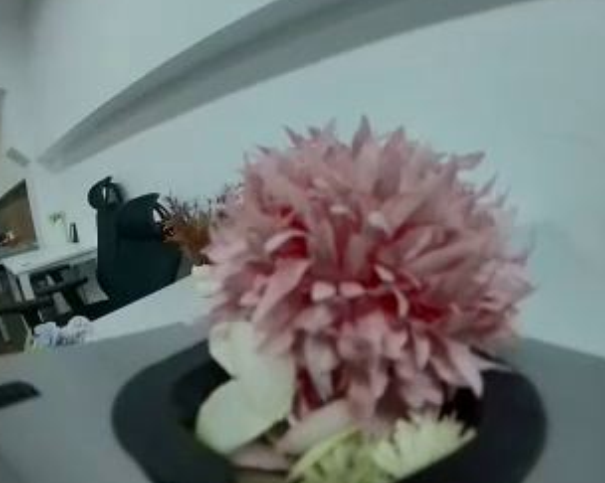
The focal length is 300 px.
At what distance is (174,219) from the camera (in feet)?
2.34

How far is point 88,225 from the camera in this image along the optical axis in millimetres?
2009

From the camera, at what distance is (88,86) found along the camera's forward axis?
4.179 feet

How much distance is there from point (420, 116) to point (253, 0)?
57.5 cm

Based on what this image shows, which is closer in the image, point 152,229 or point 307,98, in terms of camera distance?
point 307,98

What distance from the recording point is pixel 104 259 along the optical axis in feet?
5.39

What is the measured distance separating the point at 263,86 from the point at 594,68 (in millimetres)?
960

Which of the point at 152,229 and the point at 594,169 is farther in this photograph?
the point at 152,229

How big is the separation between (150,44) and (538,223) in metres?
1.41

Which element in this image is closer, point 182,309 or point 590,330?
point 590,330

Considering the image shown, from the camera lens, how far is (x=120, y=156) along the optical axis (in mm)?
1513

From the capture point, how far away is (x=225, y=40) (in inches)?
32.96

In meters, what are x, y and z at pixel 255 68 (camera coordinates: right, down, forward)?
(-0.172, -0.572, 0.901)

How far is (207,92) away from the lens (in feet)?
3.42

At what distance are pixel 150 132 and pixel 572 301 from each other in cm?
158.9

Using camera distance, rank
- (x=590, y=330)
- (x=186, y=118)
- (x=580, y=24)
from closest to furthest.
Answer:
(x=590, y=330) < (x=580, y=24) < (x=186, y=118)

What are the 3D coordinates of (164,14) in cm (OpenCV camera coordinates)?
(-54.0, -78.9, 86.1)

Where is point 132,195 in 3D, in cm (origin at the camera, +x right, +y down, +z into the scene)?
(-91.7, -20.9, 153.0)

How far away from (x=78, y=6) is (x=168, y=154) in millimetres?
1150

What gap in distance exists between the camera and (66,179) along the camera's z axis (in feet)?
6.89

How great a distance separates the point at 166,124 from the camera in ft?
4.03

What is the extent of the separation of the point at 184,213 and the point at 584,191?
97.4 cm

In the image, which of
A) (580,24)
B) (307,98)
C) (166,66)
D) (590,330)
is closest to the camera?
(590,330)
